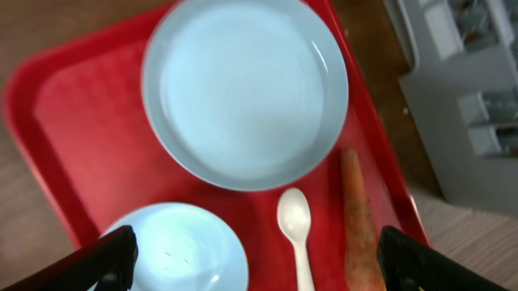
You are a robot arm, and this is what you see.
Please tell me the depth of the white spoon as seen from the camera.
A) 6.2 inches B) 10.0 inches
B) 10.0 inches
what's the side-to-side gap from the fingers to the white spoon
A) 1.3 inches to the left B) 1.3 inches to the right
B) 1.3 inches to the right
